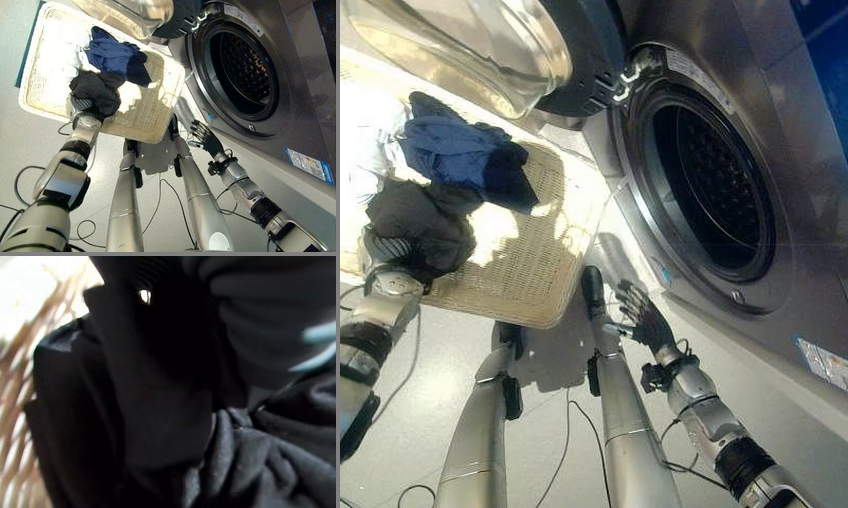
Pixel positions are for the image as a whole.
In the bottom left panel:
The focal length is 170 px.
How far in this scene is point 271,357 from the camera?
6.2 centimetres

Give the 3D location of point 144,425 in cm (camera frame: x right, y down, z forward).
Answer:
(-1.0, 1.8, 6.7)

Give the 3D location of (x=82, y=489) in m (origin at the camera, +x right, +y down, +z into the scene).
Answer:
(-0.038, 0.048, 0.072)

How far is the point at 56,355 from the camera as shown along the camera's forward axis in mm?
106

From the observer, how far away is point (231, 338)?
2.56 inches

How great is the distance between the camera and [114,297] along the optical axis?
0.07 meters

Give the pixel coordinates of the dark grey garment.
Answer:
(263, 466)

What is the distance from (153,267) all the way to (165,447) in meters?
0.07

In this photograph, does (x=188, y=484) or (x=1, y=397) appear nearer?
(x=188, y=484)

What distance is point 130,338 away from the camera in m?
0.07

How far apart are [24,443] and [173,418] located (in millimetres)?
144

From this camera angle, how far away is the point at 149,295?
7.9cm

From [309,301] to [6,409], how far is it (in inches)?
7.81

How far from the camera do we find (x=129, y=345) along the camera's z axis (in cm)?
6.9

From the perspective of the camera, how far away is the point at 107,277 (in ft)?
0.25

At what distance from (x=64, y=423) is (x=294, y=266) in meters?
0.11

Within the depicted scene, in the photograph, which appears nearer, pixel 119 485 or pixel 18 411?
pixel 119 485

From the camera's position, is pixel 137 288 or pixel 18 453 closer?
pixel 137 288
